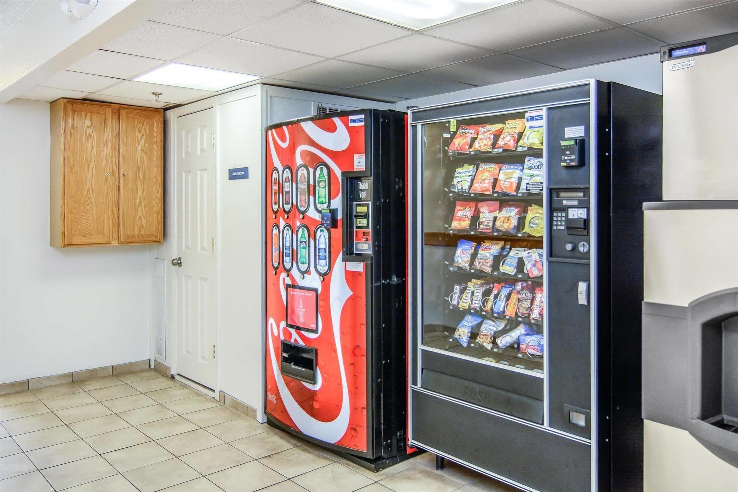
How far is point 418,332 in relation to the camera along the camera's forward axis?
3102mm

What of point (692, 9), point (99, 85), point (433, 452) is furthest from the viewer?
point (99, 85)

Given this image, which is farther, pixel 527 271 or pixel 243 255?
pixel 243 255

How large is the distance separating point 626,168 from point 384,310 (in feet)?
4.69

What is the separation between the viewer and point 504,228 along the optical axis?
9.00 ft

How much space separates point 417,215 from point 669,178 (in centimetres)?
134

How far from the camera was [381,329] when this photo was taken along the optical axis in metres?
3.18

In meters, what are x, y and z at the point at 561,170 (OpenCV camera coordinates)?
(0.81, -0.32, 2.44)

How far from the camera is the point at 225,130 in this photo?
4.22 m

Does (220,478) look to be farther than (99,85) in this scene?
No

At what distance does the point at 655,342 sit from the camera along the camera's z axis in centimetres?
204

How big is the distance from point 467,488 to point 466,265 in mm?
1141

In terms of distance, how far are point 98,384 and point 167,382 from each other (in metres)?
0.55

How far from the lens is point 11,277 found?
453 centimetres

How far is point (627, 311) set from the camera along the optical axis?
2490 mm

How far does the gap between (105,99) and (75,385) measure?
2.33 metres

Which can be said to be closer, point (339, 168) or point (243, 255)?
point (339, 168)

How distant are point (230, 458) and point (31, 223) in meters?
2.68

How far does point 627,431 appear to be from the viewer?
2.51 metres

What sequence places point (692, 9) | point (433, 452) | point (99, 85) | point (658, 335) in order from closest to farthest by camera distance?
point (658, 335) → point (692, 9) → point (433, 452) → point (99, 85)

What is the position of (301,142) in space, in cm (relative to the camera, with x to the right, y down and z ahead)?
(-40, -61, 341)

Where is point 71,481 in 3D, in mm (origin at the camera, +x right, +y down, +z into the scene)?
(-1572, 1241, 3049)

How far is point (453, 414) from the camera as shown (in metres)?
2.95
